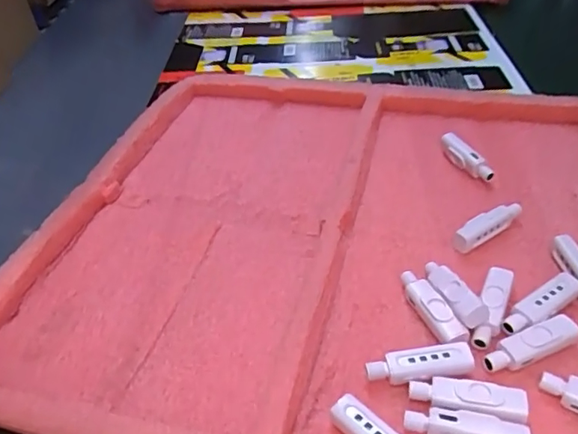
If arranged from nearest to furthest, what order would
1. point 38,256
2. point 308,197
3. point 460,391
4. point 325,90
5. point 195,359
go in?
1. point 460,391
2. point 195,359
3. point 38,256
4. point 308,197
5. point 325,90

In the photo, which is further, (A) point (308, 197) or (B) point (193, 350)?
(A) point (308, 197)

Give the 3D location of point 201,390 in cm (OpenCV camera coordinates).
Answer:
(-4.8, 9.6, 28.6)

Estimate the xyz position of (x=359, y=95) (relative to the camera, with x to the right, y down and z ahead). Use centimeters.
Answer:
(6.8, -11.7, 50.0)

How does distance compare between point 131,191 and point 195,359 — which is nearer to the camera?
point 195,359

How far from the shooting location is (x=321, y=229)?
36.1 cm

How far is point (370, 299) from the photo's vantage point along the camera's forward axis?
1.067 feet

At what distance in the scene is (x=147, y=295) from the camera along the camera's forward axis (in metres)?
0.34

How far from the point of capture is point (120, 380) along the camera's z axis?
0.29 meters

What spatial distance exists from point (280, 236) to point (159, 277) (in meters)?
0.09

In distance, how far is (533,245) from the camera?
368mm

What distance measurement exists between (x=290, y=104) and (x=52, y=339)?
0.31 m

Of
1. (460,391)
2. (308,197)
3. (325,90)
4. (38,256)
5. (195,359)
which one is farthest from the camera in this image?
(325,90)

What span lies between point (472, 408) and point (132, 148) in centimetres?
33.3

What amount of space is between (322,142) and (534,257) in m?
0.20

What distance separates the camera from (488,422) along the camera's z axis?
0.811 ft

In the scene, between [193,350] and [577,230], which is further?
[577,230]

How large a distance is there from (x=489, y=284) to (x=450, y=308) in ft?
0.11

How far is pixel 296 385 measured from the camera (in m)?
0.28

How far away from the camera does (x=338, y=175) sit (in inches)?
16.35

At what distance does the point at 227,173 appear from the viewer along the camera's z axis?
42.4cm

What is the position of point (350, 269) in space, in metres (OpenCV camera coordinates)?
(0.041, 0.035, 0.349)
